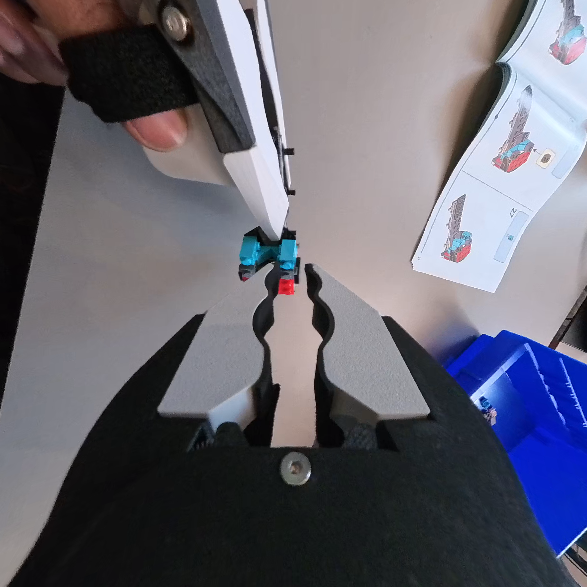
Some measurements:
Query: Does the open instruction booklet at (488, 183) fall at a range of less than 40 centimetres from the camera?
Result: Yes.
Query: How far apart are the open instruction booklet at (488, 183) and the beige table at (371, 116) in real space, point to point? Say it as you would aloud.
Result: Fourteen centimetres.
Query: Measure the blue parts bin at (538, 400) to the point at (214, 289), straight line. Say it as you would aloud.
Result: Forty-four centimetres.
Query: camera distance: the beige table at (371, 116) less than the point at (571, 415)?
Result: Yes.
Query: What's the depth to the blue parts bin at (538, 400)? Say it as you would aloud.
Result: Thirty-four centimetres.
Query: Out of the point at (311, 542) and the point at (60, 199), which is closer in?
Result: The point at (311, 542).
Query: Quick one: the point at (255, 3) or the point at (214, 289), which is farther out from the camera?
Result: The point at (214, 289).
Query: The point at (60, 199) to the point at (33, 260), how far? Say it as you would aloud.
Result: Five centimetres.
